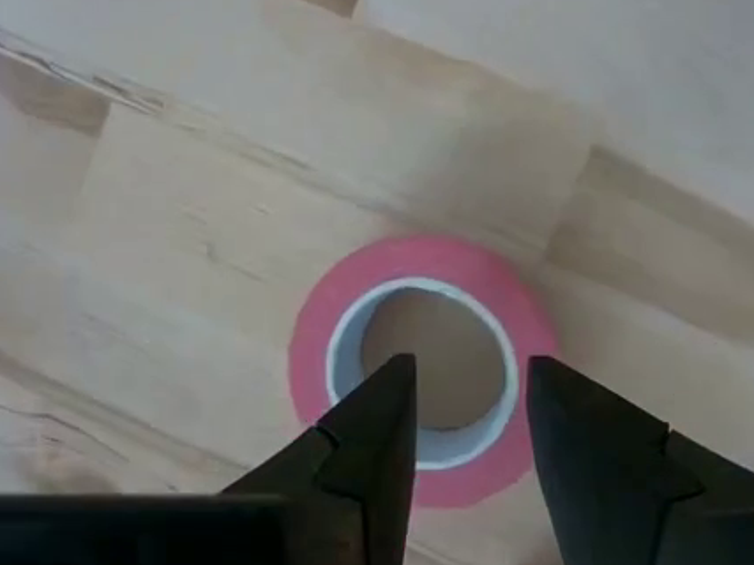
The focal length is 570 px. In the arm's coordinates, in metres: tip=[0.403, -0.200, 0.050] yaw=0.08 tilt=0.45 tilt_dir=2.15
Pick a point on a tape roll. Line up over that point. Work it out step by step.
Tape roll: pixel (474, 458)
Where the gripper would land: (497, 373)
Error right in the picture ~ -0.003 m
Error up in the picture ~ -0.016 m
Picture right, in the arm's axes = (cos(yaw), sin(yaw)) = (cos(0.08), sin(0.08)) = (0.997, 0.080)
Picture up, in the arm's axes = (-sin(yaw), cos(yaw)) = (-0.080, 0.997)
Move = error right * picture right + error up * picture up = -0.003 * (0.997, 0.080) + (-0.016) * (-0.080, 0.997) = (-0.002, -0.016) m
New position = tip + move = (0.403, -0.200) + (-0.002, -0.016) = (0.401, -0.216) m
Length of the move = sqrt((-0.002)**2 + (-0.016)**2) = 0.016 m
Lined up before the move (within 0.02 m)? 0.016 < 0.02, so yes
